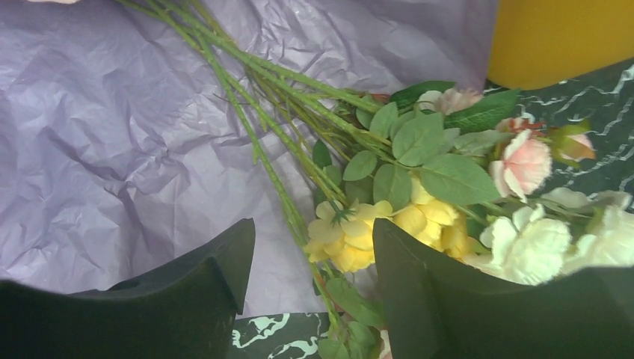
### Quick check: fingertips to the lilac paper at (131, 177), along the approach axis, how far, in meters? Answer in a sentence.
Along the gripper's pointing direction, the lilac paper at (131, 177) lies ahead of the fingertips by 0.097 m.

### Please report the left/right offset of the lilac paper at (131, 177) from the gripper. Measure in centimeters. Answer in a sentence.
The left-right offset of the lilac paper at (131, 177) with respect to the end effector is 14.7 cm to the left.

